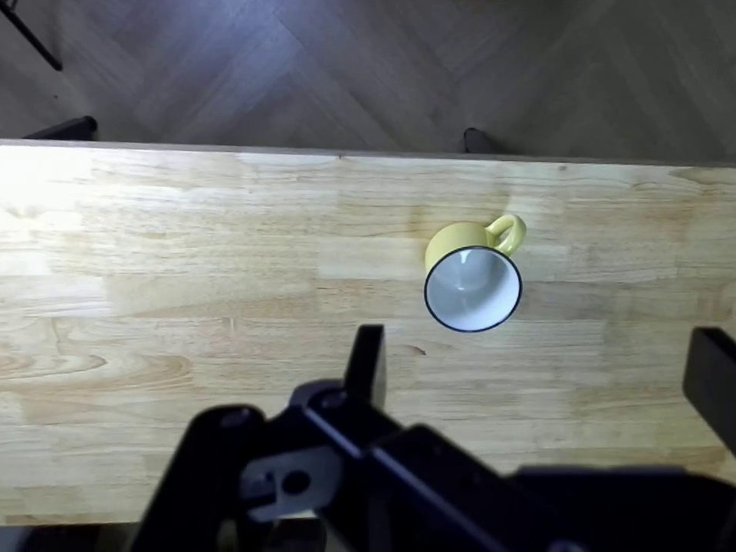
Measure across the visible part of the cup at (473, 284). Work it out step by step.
Physical span: about 11.3 cm
Edges: (473, 331), (475, 223)
Span in pixels = sqrt((475 - 473)^2 + (331 - 223)^2) = 108 px
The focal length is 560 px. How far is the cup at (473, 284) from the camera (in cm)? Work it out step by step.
Distance = focal length * physical span / span in pixels = 560 * 11.3 / 108 = 58.6 cm
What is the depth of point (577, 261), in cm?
64.0
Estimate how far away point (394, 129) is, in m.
1.303
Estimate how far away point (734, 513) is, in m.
0.080
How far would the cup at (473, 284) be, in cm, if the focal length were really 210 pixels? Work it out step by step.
Distance = focal length * physical span / span in pixels = 210 * 11.3 / 108 = 22.0 cm
